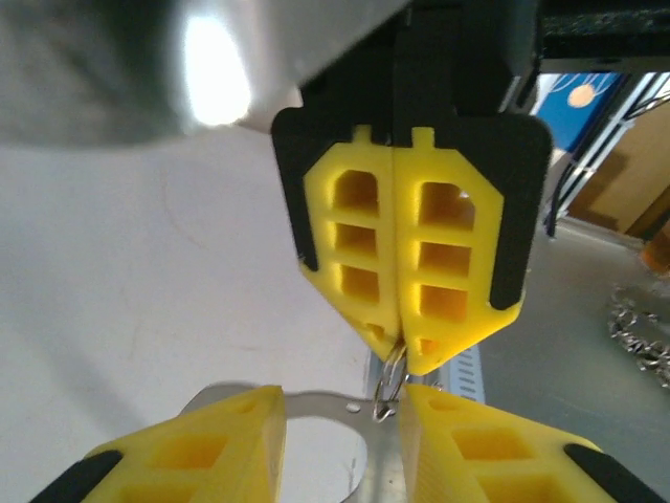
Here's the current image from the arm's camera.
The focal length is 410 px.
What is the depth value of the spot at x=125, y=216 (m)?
Looks like 0.496 meters.
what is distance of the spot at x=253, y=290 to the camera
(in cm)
Looks like 46.2 centimeters.
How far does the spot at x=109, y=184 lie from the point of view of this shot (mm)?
530 millimeters from the camera.
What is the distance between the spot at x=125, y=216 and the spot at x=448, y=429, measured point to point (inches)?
Best guess: 20.2 inches.
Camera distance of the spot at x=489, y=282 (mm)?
Depth: 80 millimeters.
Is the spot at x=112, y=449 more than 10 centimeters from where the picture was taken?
No
